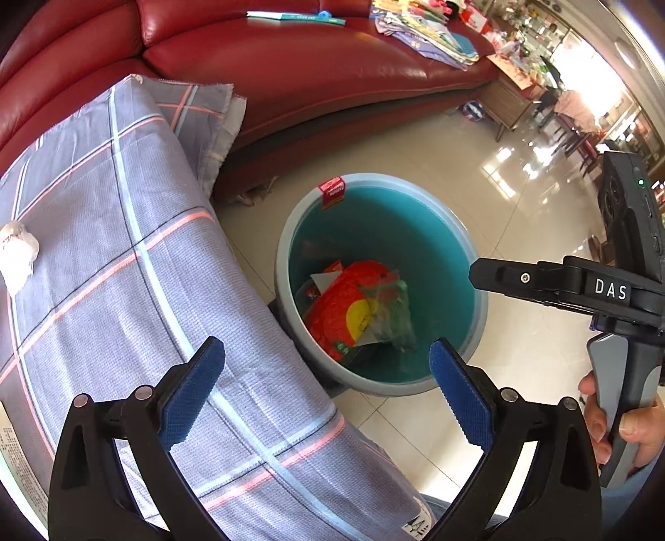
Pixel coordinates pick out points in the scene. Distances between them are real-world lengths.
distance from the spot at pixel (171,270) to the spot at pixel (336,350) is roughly 22cm
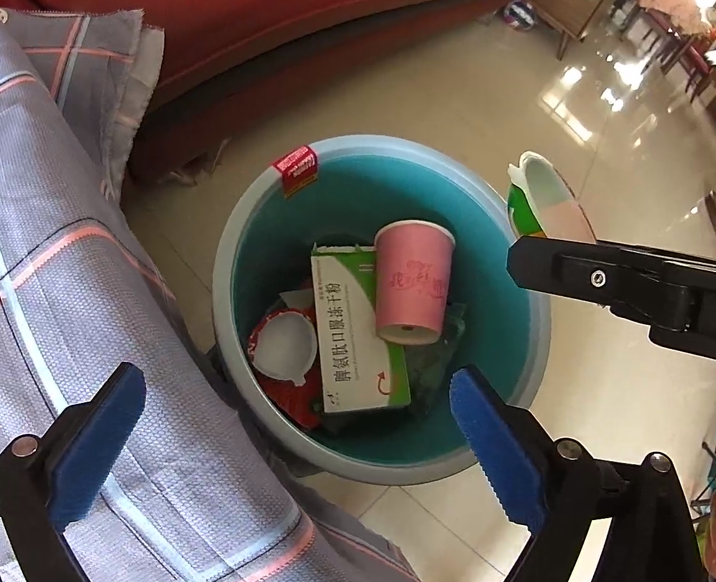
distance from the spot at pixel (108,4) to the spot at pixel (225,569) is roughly 52cm
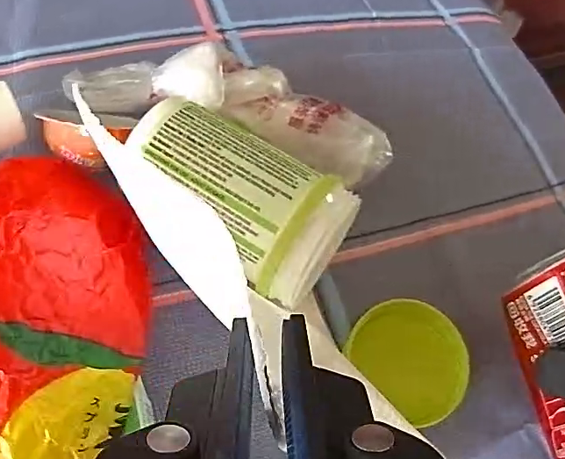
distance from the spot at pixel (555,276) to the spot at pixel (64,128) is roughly 20cm
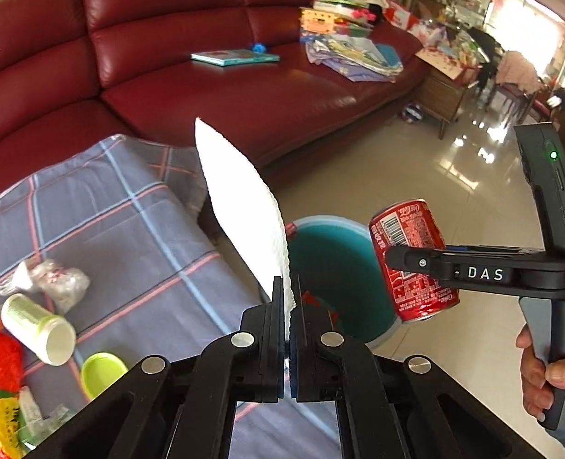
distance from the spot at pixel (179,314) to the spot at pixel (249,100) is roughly 63cm
